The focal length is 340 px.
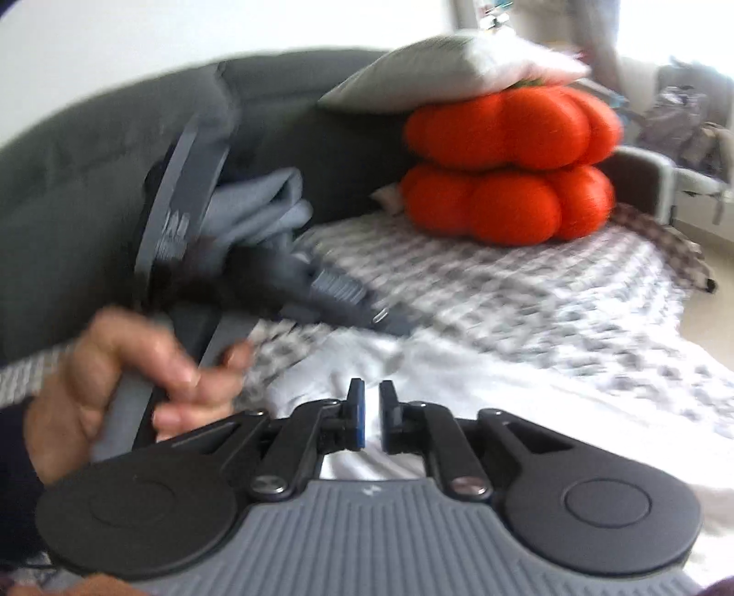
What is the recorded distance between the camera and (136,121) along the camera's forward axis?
0.418 m

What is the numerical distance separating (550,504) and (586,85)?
4.729ft

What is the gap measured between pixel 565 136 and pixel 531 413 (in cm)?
37.0

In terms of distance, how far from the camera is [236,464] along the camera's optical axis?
64mm

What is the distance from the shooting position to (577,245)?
42.7cm

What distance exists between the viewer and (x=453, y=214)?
18.38 inches

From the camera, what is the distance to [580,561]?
0.032 m

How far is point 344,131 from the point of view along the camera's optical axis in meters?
0.597

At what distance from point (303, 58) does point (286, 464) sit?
797 millimetres

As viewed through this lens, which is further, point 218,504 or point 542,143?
point 542,143

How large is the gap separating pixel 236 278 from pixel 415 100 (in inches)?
18.53

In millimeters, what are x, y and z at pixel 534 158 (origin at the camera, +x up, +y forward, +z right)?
(198, 394, 225)

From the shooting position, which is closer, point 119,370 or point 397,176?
point 119,370

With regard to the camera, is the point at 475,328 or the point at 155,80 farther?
the point at 155,80

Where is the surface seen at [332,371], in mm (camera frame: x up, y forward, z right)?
(-51, 256, -27)

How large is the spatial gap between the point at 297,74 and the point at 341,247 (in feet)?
1.405

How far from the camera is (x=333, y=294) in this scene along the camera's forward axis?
169 mm

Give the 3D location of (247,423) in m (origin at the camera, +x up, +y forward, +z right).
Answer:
(-0.031, 0.082, -0.032)

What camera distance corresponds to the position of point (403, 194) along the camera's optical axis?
57.8 centimetres

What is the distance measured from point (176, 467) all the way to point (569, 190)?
0.516 m

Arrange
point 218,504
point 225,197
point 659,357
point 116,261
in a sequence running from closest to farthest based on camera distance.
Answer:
point 218,504 → point 659,357 → point 225,197 → point 116,261

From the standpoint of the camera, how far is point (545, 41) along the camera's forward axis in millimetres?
1299

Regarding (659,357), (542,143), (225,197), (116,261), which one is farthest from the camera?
(116,261)
